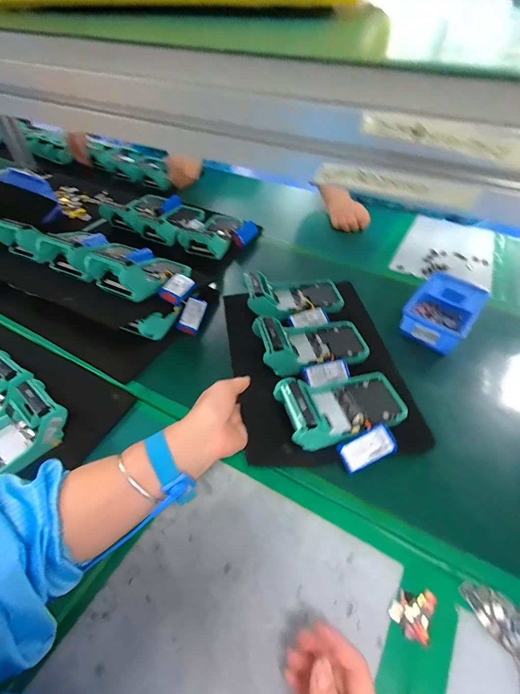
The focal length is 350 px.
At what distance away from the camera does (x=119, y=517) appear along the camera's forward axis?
0.323m

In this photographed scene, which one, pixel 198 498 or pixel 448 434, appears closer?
pixel 198 498

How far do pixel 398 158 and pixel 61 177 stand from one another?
1.111 m

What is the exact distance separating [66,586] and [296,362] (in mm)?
355

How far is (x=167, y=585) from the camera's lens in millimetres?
360

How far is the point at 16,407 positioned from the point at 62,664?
28.7 cm

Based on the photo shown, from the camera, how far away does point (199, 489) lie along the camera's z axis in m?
0.424

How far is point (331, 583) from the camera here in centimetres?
36.6

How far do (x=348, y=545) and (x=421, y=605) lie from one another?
0.084 metres

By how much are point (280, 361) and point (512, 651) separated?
0.377 meters

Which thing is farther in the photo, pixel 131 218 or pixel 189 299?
pixel 131 218

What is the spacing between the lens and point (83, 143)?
1.026 m

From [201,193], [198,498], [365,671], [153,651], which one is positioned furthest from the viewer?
[201,193]

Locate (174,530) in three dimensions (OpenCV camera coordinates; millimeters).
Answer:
(-98, 210, 396)

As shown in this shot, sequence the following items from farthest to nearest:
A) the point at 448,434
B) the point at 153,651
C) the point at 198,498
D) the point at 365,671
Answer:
the point at 448,434 > the point at 198,498 > the point at 153,651 > the point at 365,671

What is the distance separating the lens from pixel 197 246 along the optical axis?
0.733 m

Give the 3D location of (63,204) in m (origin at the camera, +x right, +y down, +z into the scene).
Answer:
(-0.474, -0.343, 0.834)

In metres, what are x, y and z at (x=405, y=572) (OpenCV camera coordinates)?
(0.157, 0.242, 0.371)

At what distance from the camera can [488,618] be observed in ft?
1.125

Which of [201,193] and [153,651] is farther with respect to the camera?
[201,193]

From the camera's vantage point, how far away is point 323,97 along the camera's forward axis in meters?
0.178

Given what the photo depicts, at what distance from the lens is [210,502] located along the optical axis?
1.360 feet

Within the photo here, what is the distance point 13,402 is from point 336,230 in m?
0.753
